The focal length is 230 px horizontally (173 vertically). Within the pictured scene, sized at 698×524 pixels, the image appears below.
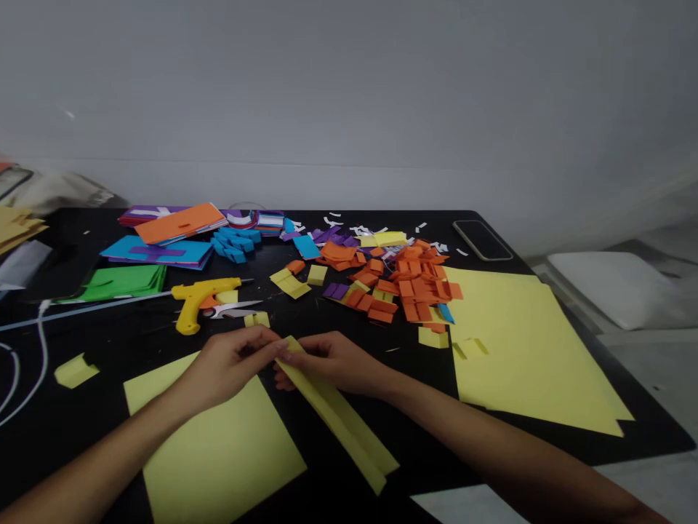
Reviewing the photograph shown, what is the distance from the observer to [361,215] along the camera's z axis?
580mm

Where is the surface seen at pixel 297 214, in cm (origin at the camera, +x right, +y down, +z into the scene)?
(-12.2, -14.7, 52.2)

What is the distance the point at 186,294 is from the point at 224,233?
16.4 cm

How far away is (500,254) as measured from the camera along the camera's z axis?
1.872ft

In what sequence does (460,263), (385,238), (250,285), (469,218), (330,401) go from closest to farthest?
1. (330,401)
2. (250,285)
3. (385,238)
4. (460,263)
5. (469,218)

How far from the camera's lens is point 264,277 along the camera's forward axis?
1.314ft

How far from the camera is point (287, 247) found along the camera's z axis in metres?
0.470

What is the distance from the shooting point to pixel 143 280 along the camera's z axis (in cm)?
31.3

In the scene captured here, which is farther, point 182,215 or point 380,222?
point 380,222

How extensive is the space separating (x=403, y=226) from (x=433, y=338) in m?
0.328

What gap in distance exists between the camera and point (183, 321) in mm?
278

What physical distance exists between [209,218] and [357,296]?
340 millimetres

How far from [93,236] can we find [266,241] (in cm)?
42.7

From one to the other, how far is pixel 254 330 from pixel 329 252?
9.64 inches

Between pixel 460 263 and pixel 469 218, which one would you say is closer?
pixel 460 263

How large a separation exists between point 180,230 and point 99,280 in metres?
0.163

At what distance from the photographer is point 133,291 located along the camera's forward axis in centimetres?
30.2

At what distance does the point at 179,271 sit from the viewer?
14.87 inches

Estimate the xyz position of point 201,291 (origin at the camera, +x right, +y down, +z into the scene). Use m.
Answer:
(-0.227, 0.061, 0.321)

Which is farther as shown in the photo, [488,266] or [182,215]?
[488,266]

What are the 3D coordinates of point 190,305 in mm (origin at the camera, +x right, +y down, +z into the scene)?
(-229, 84, 298)

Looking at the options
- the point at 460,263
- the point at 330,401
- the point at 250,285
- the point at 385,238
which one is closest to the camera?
the point at 330,401

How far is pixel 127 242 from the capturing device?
1.147ft
